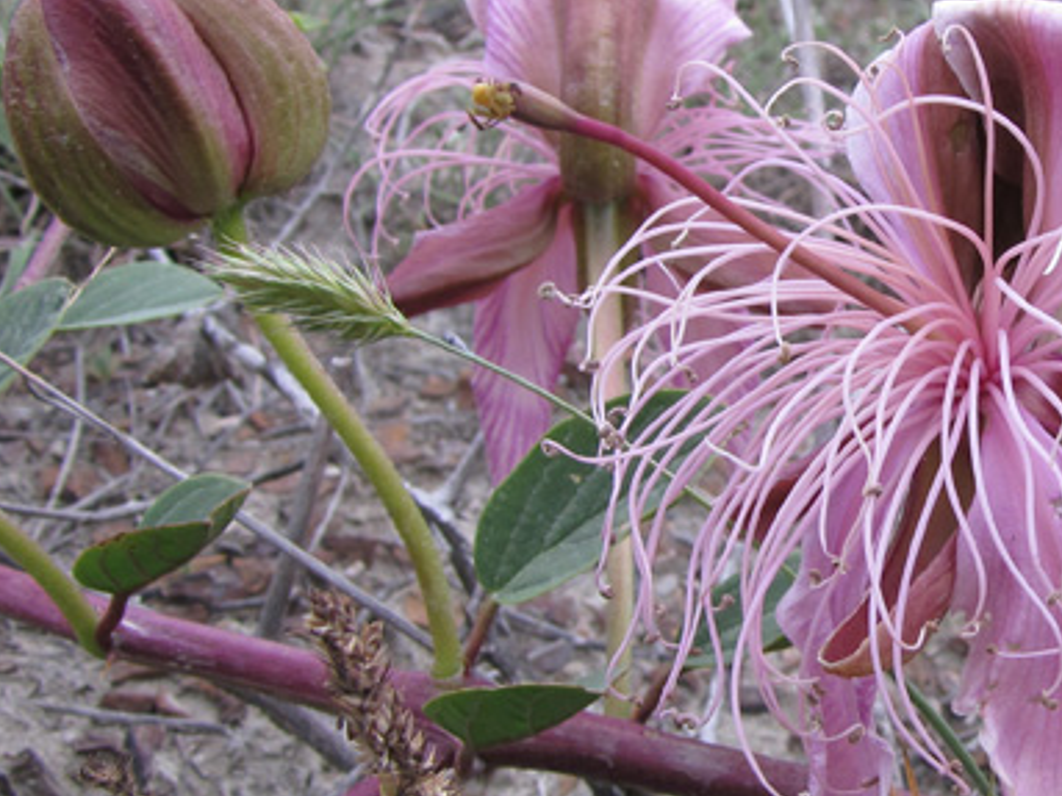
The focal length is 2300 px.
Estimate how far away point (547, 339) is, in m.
0.195
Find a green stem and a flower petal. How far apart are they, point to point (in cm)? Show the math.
Green stem: at (367, 461), depth ≈ 16.6 cm
Flower petal: at (1060, 653), depth ≈ 15.3 cm
Difference across the image ≈ 5.0 cm
Depth difference = 16.6 - 15.3 = 1.3 cm
Straight-line distance = √(difference across the image² + depth difference²) = √(5.0² + 1.3²) = 5.2 cm
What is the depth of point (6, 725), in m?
0.209
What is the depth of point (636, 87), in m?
0.184
